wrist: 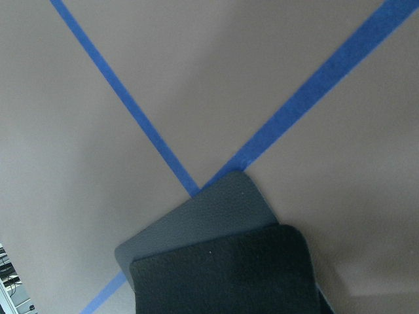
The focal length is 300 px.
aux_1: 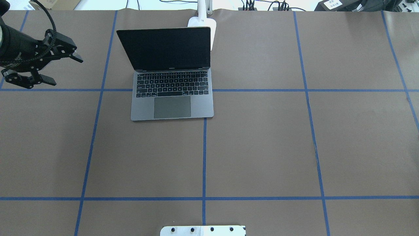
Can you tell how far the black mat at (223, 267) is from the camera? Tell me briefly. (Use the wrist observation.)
Around 7.2 inches.

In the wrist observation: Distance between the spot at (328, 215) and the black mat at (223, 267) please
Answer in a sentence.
It's about 2.9 inches.

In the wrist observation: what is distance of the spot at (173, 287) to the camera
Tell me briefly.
About 8.3 inches from the camera.

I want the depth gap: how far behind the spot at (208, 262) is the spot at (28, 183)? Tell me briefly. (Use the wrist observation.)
6.4 inches farther.

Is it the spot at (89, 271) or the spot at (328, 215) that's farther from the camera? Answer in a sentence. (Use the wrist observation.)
The spot at (89, 271) lies farther out.

